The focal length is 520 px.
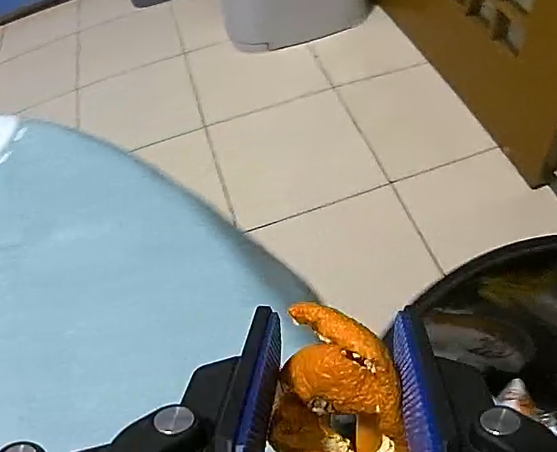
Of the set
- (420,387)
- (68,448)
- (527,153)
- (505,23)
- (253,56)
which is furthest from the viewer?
(253,56)

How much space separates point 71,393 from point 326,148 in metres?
0.89

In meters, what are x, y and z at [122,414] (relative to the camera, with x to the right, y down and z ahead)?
(-0.057, 0.067, 0.170)

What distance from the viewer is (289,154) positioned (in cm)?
102.7

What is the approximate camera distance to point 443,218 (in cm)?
89.6

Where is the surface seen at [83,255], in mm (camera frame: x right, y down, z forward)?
(-84, 13, 211)

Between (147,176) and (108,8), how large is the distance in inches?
58.47

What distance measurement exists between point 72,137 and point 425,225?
0.74 m

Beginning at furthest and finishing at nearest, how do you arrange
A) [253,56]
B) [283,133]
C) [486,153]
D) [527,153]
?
1. [253,56]
2. [283,133]
3. [486,153]
4. [527,153]

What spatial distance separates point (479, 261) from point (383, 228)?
0.69 metres

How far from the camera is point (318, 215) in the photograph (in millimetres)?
937

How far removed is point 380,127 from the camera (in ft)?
3.42

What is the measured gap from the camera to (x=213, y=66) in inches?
48.22

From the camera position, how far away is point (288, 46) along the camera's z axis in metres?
1.24

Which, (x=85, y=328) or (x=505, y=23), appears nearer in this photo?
(x=85, y=328)

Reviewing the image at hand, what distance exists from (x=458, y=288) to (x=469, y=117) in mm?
909

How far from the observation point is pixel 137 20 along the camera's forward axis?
1.40 m

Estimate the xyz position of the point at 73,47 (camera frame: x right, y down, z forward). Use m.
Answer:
(-0.615, -0.512, 1.374)

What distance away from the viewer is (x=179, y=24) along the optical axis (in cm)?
135.9

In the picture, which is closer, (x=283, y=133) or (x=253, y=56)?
(x=283, y=133)

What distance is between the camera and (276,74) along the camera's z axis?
117.7 cm

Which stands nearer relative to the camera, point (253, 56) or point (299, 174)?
point (299, 174)

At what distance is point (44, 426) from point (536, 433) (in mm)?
168
